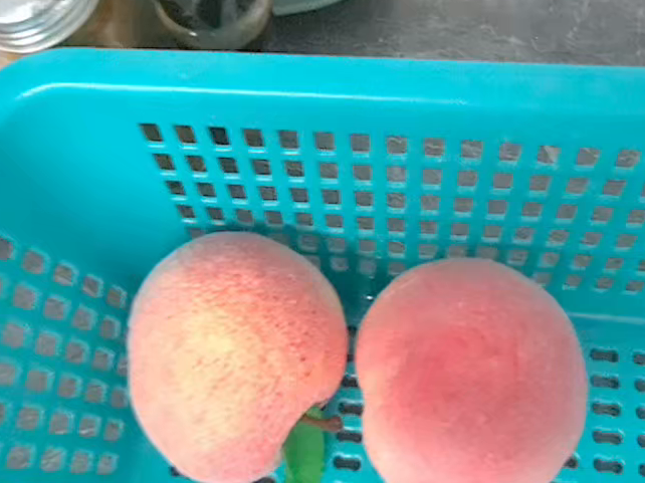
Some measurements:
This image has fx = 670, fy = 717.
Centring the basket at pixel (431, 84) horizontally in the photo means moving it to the left.
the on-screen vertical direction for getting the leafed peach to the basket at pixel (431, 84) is up
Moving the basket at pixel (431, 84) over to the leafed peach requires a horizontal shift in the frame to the left.
